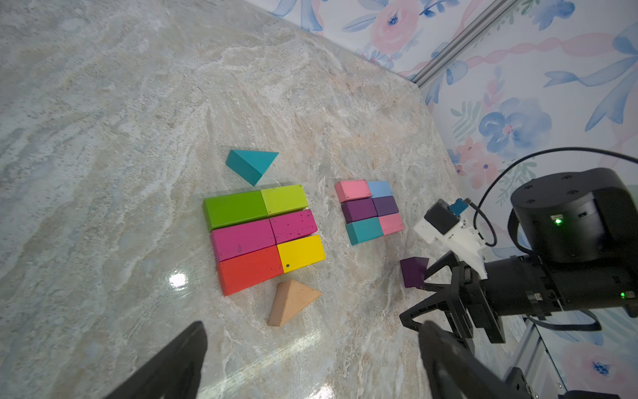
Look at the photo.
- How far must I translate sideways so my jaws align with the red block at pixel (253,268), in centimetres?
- 6 cm left
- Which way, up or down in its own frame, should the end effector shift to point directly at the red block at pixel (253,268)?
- down
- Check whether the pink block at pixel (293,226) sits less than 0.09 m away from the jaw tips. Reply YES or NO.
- NO
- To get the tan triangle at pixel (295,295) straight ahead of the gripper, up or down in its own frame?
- down
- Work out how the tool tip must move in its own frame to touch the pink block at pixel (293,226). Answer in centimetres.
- 2 cm left, 5 cm down, 16 cm forward
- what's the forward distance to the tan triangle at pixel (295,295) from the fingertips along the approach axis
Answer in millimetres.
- 96 mm
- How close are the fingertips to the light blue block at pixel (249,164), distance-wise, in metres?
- 0.19 m
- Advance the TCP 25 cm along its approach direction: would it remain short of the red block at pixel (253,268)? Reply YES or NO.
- NO
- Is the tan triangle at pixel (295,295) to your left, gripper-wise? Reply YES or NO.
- YES
